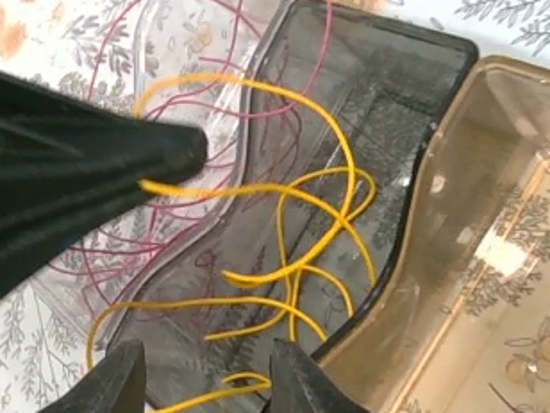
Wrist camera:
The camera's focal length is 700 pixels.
**Question:** If you measured from the camera, would the surface at (x=47, y=276) or the surface at (x=391, y=167) be closer?
**Answer:** The surface at (x=391, y=167) is the nearer one.

**Question:** If you measured from the camera, would the surface at (x=250, y=219) or the surface at (x=399, y=281) be closer?
**Answer:** The surface at (x=399, y=281) is the nearer one.

**Question:** If you measured from the camera, would the surface at (x=327, y=370) or the surface at (x=193, y=79) be closer?
**Answer:** The surface at (x=327, y=370) is the nearer one.

**Question:** From the camera's point of view, is the surface at (x=474, y=394) more than 20 cm away? Yes or no?
**Answer:** Yes.

**Question:** Please compute the straight-line distance between the surface at (x=474, y=394) and the surface at (x=327, y=370). Give it in cm.
**Answer:** Best guess: 6.1 cm.

**Question:** How far does the surface at (x=47, y=276) sit from the surface at (x=193, y=79) (cm)?
**Answer:** Roughly 14.5 cm.

